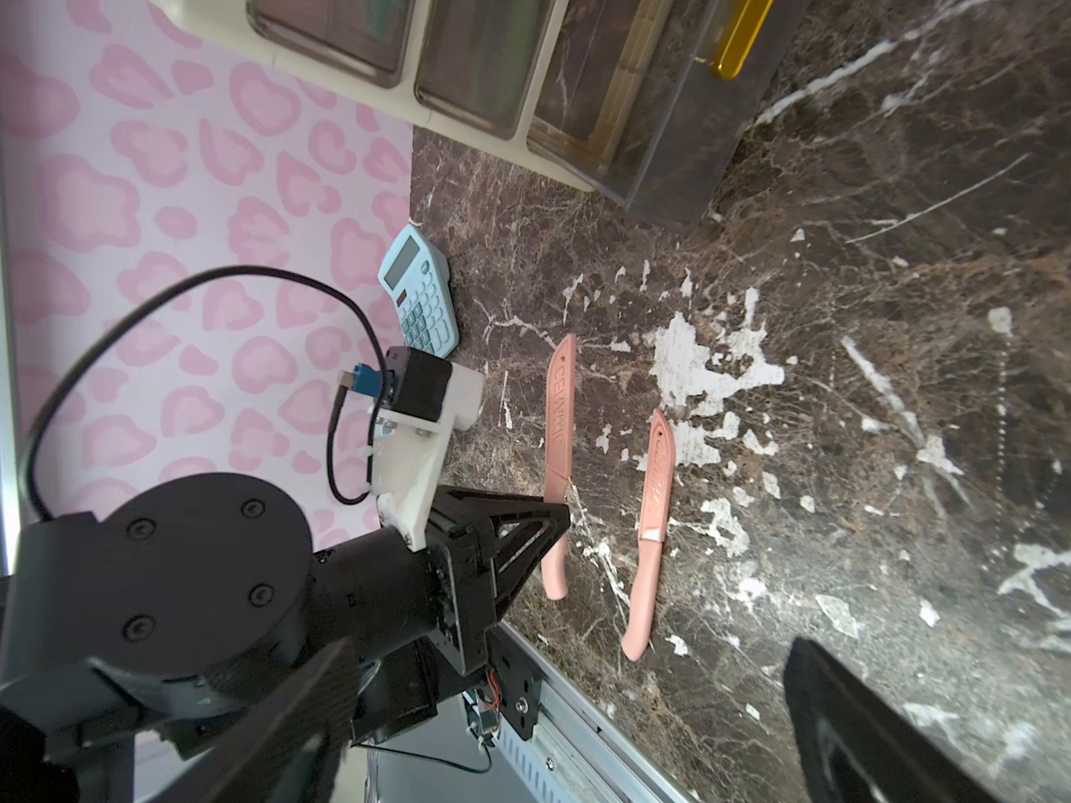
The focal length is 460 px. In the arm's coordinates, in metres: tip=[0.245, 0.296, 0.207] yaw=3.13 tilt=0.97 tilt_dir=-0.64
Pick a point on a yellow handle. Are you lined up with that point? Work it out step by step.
Yellow handle: pixel (725, 63)
Where the gripper would land if lowered straight down: (879, 534)
Error right in the image: about -0.038 m
Error up in the image: about 0.207 m
Image right, in the arm's axes = (cos(yaw), sin(yaw)) = (cos(3.13), sin(3.13)) = (-1.000, 0.012)
Image up, in the arm's axes = (-sin(yaw), cos(yaw)) = (-0.012, -1.000)
Move = error right * image right + error up * image up = -0.038 * (-1.000, 0.012) + 0.207 * (-0.012, -1.000) = (0.036, -0.207) m
New position = tip + move = (0.245, 0.296) + (0.036, -0.207) = (0.281, 0.089) m
Distance to move = sqrt(0.036^2 + (-0.207)^2) = 0.210 m
Lined up (within 0.02 m)? 0.210 >= 0.02, so no
